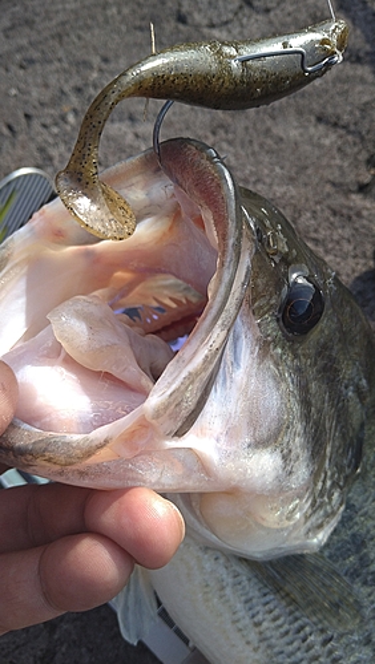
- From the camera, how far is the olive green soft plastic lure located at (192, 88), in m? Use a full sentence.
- The range from the camera to the olive green soft plastic lure located at (192, 88) is 0.264 meters.
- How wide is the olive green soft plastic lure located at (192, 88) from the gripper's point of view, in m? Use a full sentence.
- A grasp on the olive green soft plastic lure located at (192, 88) requires a jaw opening of about 0.019 meters.
